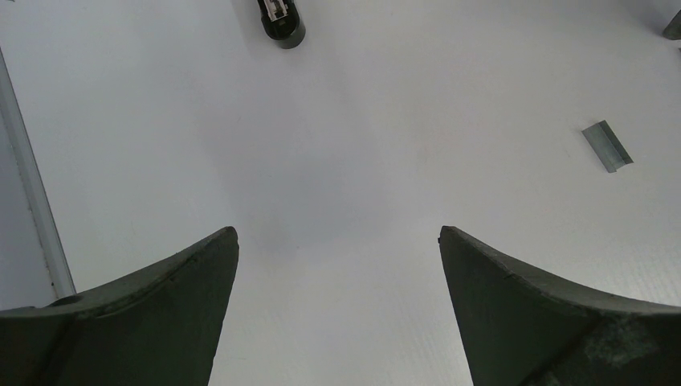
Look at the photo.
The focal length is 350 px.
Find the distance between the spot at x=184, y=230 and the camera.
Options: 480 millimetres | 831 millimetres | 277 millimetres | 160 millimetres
277 millimetres
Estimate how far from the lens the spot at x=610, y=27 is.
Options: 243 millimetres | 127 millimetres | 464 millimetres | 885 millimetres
243 millimetres
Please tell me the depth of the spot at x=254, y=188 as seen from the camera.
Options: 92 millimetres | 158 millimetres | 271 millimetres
271 millimetres
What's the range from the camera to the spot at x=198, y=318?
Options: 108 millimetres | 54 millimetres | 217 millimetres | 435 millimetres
108 millimetres
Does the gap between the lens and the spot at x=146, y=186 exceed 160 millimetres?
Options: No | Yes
Yes
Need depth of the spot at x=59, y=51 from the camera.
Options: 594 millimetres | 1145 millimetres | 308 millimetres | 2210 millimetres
308 millimetres
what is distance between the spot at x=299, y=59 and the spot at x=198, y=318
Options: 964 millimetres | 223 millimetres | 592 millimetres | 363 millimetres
223 millimetres
